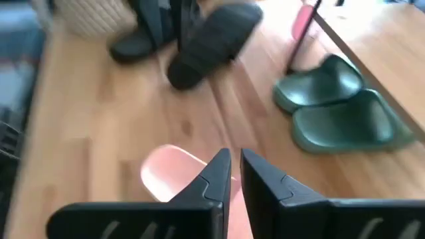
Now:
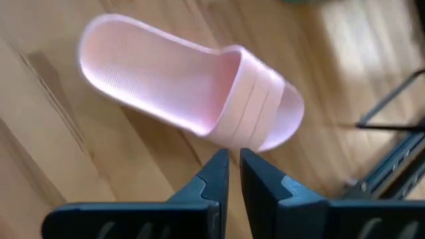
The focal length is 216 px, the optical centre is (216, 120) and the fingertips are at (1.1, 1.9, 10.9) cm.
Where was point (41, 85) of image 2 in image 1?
[119, 180]
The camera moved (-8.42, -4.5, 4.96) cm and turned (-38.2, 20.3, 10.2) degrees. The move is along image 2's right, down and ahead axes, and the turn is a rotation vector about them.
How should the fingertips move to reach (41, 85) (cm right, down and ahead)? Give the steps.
Same point in image 1: (119, 180)
Lens distortion: small
With the camera's turn undone = (119, 180) rotated by (38.2, -20.3, -10.2) degrees = (2, 56)
Disparity in x = 2 - 41 = -39 px
Pixels from centre = 2 - 216 = -214 px
Depth = (focal length * move right - pixels from centre * move ahead) / disparity = (216 * (-8.42) - (-214) * 4.96) / (-39) = (-1818.72 - (-1061.44)) / (-39) = -757.28 / (-39) = 19.4 cm
Right of the camera ~ -15.9 cm
Down from the camera ~ -3.2 cm
From the fingertips = (right, down, depth) - fingertips = (-15.9, -3.2, 19.4) - (1.1, 1.9, 10.9) = (-17.0, -5.1, 8.5) cm
Would closing now pinch that exact spot? no
